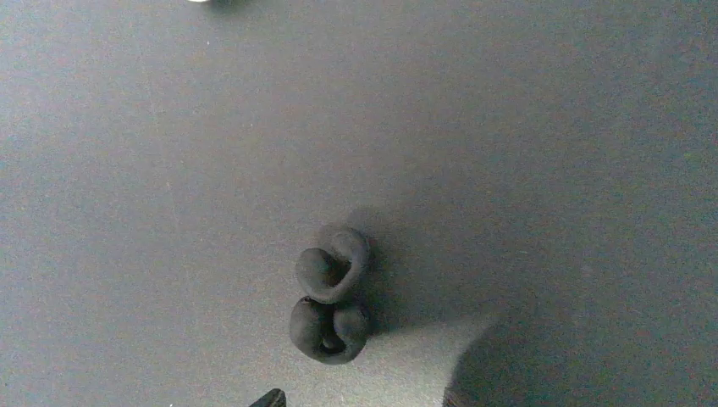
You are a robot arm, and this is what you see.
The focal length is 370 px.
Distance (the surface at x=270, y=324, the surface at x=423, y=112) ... 95mm.
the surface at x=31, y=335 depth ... 199mm.
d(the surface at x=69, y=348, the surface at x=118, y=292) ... 46mm.
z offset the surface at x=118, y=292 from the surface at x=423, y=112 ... 52mm.
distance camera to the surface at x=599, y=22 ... 104mm.
